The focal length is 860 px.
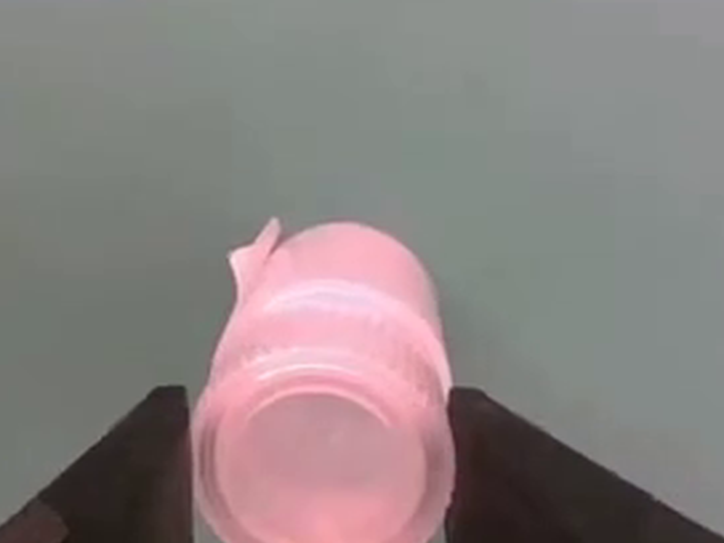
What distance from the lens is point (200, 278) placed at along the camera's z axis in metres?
0.162

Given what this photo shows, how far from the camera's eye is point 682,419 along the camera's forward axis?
6.58 inches

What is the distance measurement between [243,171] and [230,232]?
0.039 ft

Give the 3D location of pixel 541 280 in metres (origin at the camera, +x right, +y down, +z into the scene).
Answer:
(0.031, 0.002, 0.160)

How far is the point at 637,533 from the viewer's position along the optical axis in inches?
2.83

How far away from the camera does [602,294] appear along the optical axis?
16.0 cm

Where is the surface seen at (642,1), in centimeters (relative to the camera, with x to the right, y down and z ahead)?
(4.4, -4.3, 14.5)

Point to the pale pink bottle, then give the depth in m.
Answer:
(323,408), 0.099 m

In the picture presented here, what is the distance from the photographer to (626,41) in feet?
0.483

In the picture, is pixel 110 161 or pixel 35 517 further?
pixel 110 161

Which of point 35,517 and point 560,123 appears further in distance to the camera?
point 560,123

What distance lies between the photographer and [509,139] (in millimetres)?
152

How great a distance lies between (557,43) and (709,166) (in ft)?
0.108

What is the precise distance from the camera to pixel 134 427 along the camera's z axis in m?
0.090

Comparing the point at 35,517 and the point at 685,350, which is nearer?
the point at 35,517

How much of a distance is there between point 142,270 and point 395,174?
0.051m

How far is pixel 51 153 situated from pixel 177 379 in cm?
5.0

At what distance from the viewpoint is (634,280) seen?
15.9 centimetres
